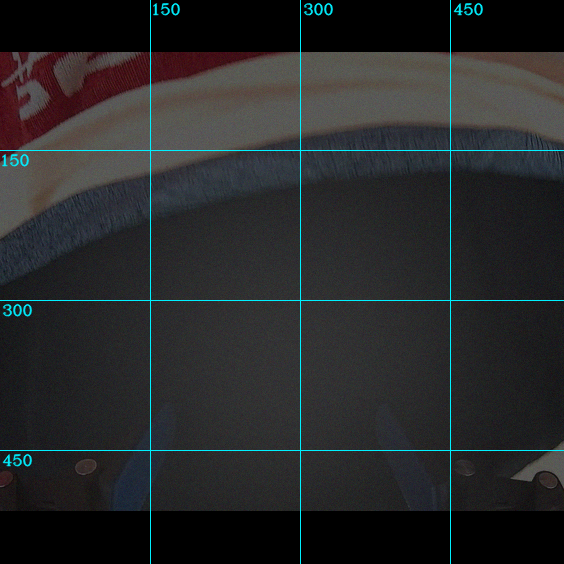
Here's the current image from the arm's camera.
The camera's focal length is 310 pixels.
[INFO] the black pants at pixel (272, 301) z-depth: 0.15 metres.
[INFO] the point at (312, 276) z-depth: 0.16 metres.
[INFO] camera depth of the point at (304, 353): 0.15 metres.
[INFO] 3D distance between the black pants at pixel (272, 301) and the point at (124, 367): 0.09 metres.
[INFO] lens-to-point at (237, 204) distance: 0.17 metres.
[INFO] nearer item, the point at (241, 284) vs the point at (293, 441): The point at (293, 441).
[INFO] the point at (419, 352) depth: 0.14 metres.
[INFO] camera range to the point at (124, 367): 0.15 metres.
